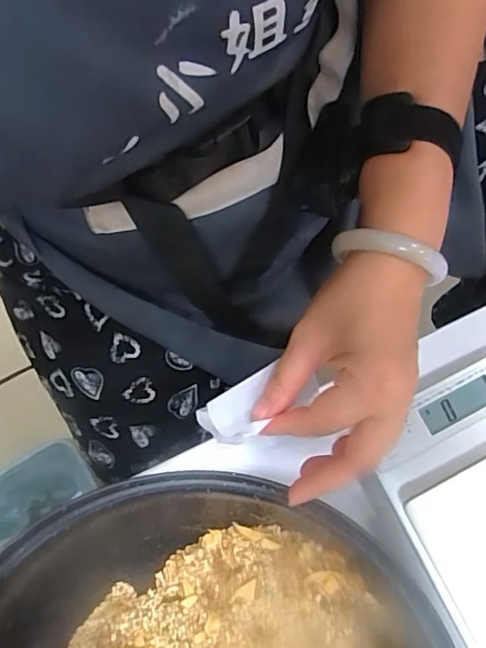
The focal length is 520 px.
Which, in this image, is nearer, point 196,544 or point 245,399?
point 245,399

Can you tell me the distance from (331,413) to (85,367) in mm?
276

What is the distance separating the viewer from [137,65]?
0.238 metres

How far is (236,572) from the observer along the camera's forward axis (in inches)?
14.25

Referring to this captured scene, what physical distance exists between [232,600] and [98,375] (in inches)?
8.57

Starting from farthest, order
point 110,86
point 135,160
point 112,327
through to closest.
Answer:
point 112,327, point 135,160, point 110,86

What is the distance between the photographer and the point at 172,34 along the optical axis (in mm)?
236

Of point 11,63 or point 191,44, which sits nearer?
point 11,63

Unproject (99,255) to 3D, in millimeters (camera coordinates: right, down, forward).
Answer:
(-104, -49, 396)

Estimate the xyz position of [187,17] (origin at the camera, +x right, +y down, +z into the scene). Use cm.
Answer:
(-2.3, -12.9, 23.3)

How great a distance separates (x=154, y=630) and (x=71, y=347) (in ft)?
0.779

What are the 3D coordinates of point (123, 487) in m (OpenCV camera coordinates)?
(-0.072, 0.100, 0.318)

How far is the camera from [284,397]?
0.923 ft

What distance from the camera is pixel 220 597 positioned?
1.190 feet

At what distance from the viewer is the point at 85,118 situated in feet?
0.784

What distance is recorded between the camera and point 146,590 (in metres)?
0.383

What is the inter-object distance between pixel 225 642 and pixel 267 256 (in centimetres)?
28.2

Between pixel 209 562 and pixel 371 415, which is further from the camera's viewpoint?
pixel 209 562

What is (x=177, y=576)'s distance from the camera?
0.377m

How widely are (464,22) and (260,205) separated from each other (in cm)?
16.4

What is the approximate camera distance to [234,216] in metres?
0.372

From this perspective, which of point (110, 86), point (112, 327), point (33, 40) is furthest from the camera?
point (112, 327)

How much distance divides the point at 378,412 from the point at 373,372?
22 mm
